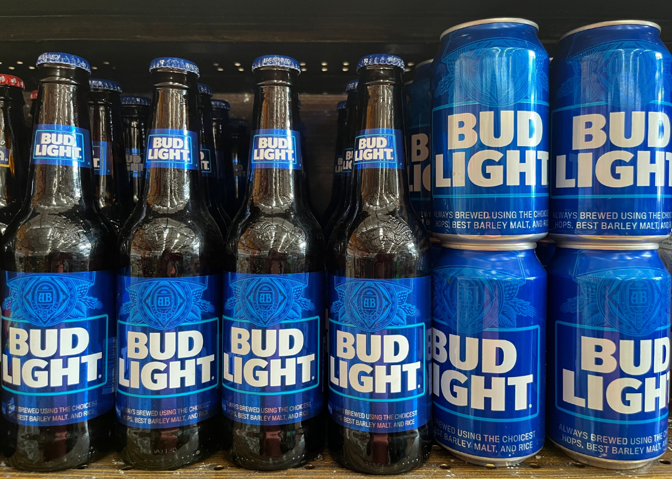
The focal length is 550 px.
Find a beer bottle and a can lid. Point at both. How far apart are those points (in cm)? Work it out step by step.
Beer bottle: pixel (381, 297), depth ≈ 28.6 cm
Can lid: pixel (613, 24), depth ≈ 29.5 cm
Offset in the image plane ≈ 19.3 cm
Depth offset = 29.5 - 28.6 = 0.9 cm
Straight-line distance = sqrt(offset in the image plane^2 + depth offset^2) = sqrt(19.3^2 + 0.9^2) = 19.3 cm
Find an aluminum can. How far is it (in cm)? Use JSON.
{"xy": [490, 135], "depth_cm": 28.9}
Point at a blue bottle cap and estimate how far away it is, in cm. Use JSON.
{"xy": [63, 60], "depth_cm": 30.2}
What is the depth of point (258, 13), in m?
0.331
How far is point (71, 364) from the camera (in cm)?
29.3
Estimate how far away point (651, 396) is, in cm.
28.9
